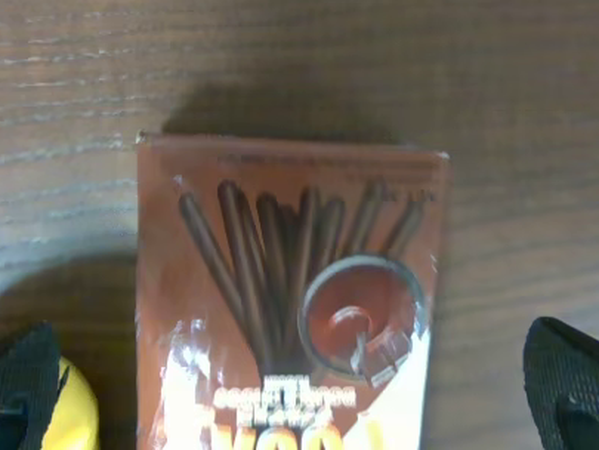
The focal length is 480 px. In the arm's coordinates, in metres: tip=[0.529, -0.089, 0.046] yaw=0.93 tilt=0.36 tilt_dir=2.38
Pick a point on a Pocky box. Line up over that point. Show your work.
Pocky box: pixel (293, 234)
Where the gripper would land: (279, 314)
Gap right in the image ≈ 0.004 m
Gap up in the image ≈ 0.020 m
Image right, in the arm's axes = (cos(yaw), sin(yaw)) = (cos(0.93), sin(0.93)) = (0.598, 0.802)
Image up, in the arm's axes = (-sin(yaw), cos(yaw)) = (-0.802, 0.598)
Move = gap right * image right + gap up * image up = 0.004 * (0.598, 0.802) + 0.020 * (-0.802, 0.598) = (-0.014, 0.015) m
Goal = tip + move = (0.529, -0.089) + (-0.014, 0.015) = (0.515, -0.074) m
Distance to move = sqrt((-0.014)^2 + 0.015^2) = 0.021 m
Already lined up (within 0.02 m)? 0.021 >= 0.02, so no
